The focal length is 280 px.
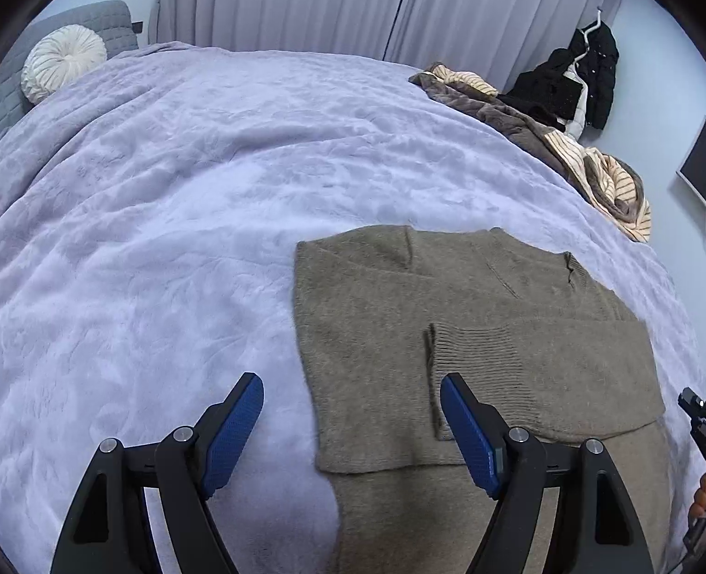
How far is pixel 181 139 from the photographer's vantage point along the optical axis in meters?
0.303

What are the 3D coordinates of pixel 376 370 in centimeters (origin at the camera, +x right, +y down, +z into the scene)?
(1.4, 5.1, 16.9)

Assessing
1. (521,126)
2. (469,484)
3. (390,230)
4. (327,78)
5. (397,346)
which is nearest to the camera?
(469,484)

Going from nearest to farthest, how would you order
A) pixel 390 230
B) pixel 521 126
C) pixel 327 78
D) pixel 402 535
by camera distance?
pixel 402 535
pixel 390 230
pixel 521 126
pixel 327 78

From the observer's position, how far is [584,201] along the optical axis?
1.337 ft

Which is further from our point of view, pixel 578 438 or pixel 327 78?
pixel 327 78

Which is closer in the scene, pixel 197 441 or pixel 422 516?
pixel 197 441

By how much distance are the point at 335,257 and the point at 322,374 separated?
8.8 cm

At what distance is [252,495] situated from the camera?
0.369 feet

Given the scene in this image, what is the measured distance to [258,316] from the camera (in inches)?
7.02

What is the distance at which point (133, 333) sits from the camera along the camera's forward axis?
151 millimetres

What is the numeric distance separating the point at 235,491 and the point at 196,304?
4.80 inches

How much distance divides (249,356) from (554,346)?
0.787 feet

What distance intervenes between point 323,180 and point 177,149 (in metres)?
0.204

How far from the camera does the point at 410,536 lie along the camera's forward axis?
10.7cm

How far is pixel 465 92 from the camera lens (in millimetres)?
661

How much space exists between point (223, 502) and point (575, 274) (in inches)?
15.87

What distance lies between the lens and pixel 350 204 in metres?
0.257

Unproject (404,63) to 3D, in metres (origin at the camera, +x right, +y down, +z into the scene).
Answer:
(0.281, -1.238, 1.202)

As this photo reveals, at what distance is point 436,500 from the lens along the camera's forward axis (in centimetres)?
12.2

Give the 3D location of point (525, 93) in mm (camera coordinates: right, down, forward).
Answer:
(1047, -1193, 1202)

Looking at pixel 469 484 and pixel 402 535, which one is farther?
pixel 469 484

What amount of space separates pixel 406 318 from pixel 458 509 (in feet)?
0.434
